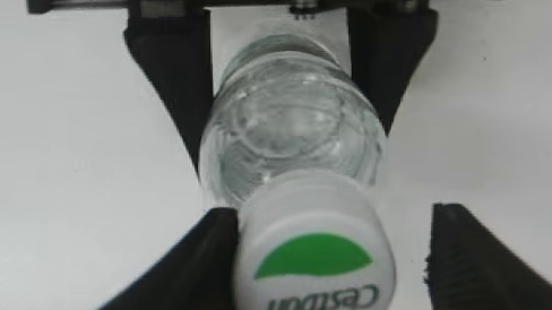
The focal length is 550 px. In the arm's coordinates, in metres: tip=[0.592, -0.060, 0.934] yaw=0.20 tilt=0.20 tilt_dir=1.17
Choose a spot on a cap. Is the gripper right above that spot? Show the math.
Cap: at (311, 259)
Where the gripper would land: (336, 249)
Gap right in the image ≈ -0.006 m
Gap up in the image ≈ 0.003 m
Image right, in the arm's axes = (cos(yaw), sin(yaw)) = (cos(0.20), sin(0.20)) = (0.980, 0.199)
Image up, in the arm's axes = (-sin(yaw), cos(yaw)) = (-0.199, 0.980)
Move = gap right × image right + gap up × image up = -0.006 × (0.980, 0.199) + 0.003 × (-0.199, 0.980) = (-0.006, 0.002) m
Target = tip + move = (0.592, -0.060) + (-0.006, 0.002) = (0.586, -0.058) m
Distance to move = √((-0.006)² + 0.002²) = 0.006 m
Lined up (within 0.02 m)? 0.006 < 0.02, so yes
